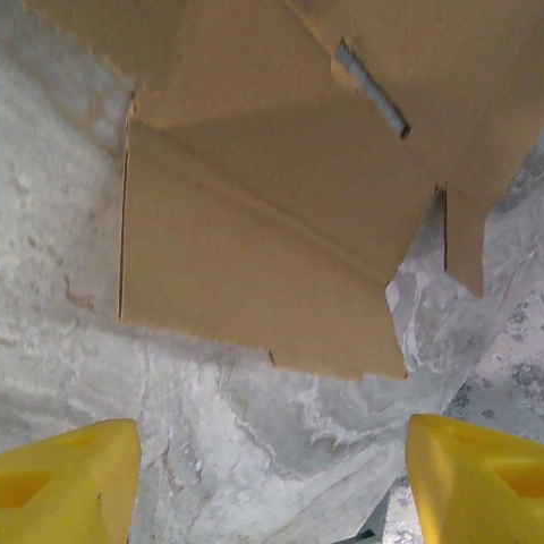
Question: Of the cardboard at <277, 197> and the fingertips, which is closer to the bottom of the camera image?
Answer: the fingertips

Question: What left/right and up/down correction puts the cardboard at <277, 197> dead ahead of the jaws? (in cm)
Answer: right by 0.2, up by 2.8

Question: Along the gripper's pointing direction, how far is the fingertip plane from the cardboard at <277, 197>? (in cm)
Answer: 8.2

